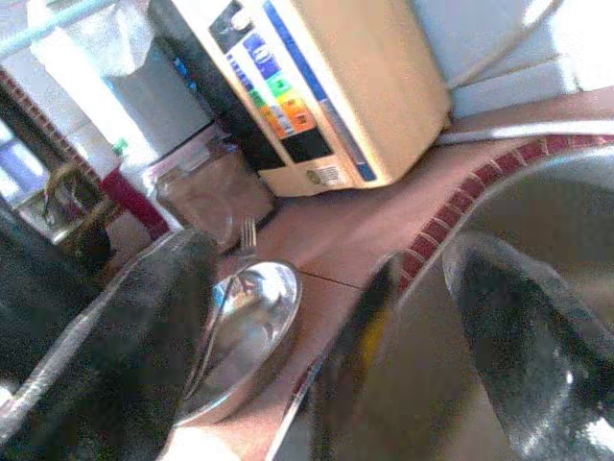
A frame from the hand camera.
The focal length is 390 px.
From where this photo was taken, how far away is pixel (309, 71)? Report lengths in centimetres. 32.5 centimeters
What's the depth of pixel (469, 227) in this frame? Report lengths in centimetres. 32.0 centimeters
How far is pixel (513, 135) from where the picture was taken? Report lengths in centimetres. 34.4 centimeters
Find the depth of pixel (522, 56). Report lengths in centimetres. 36.3 centimeters
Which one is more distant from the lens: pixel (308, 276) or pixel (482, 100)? Pixel (482, 100)
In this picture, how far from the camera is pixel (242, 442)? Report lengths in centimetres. 23.7 centimeters
